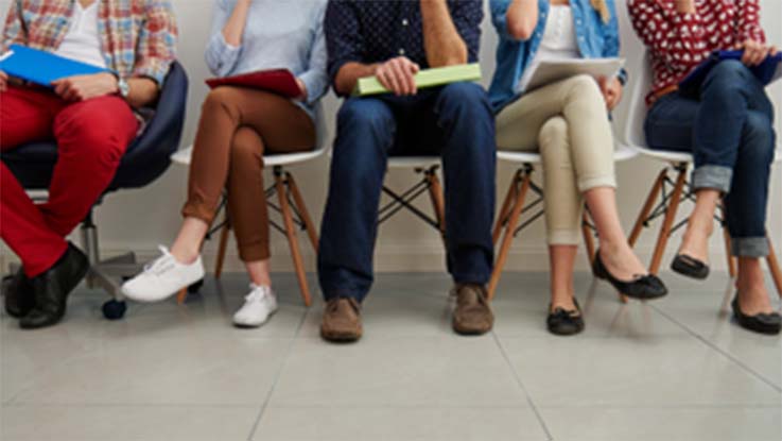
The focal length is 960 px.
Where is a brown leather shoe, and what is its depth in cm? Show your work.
Pixel: (472, 310)
Edge pixels: (470, 285), (474, 335)
Size in the image = sqrt((474 - 470)^2 + (335 - 285)^2) = 50 px
Physical size: about 13.1 cm
Distance from the camera = focal length * physical size / size in the image = 960 * 13.1 / 50 = 251.5 cm
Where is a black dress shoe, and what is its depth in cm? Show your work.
Pixel: (55, 289)
Edge pixels: (30, 328), (80, 251)
Size in the image = sqrt((80 - 30)^2 + (328 - 251)^2) = 92 px
Physical size: about 25.2 cm
Distance from the camera = focal length * physical size / size in the image = 960 * 25.2 / 92 = 263.0 cm
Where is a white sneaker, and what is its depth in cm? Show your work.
Pixel: (162, 278)
Edge pixels: (122, 292), (203, 264)
Size in the image = sqrt((203 - 122)^2 + (292 - 264)^2) = 86 px
Physical size: about 22.4 cm
Distance from the camera = focal length * physical size / size in the image = 960 * 22.4 / 86 = 250.0 cm
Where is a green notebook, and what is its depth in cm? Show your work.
Pixel: (423, 79)
Edge pixels: (353, 90), (480, 70)
Size in the image = sqrt((480 - 353)^2 + (90 - 70)^2) = 129 px
Physical size: about 34.0 cm
Distance from the camera = focal length * physical size / size in the image = 960 * 34.0 / 129 = 253.0 cm
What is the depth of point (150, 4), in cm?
290.4
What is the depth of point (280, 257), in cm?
336.2
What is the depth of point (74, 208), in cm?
260.4
